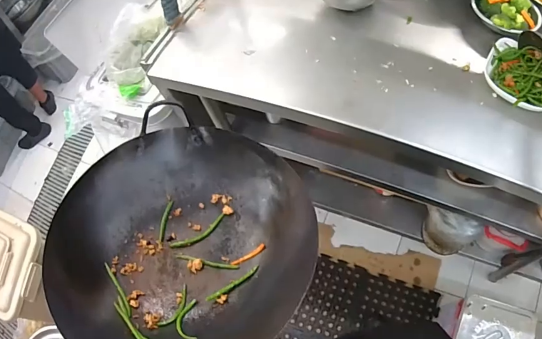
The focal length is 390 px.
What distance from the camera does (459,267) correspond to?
48.82 inches

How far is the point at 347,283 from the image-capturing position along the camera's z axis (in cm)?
128.6

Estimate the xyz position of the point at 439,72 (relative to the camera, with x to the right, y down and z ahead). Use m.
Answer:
(0.299, -0.189, 0.651)

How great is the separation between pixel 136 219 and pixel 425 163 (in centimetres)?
67.0

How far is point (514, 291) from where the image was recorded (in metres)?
1.132

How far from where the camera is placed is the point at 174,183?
70.9cm

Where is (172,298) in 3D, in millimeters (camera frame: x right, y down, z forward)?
(-166, 196, 581)

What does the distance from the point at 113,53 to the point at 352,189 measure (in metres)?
0.864

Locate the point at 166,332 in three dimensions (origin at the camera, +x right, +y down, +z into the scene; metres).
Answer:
(-0.169, 0.233, 0.529)

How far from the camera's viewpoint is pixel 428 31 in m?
0.701

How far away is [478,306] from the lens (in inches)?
34.32

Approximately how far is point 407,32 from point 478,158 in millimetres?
303

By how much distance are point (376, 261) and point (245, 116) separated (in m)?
0.693

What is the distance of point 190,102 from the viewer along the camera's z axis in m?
0.952

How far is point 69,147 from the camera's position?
71.51 inches

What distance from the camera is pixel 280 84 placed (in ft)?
2.311
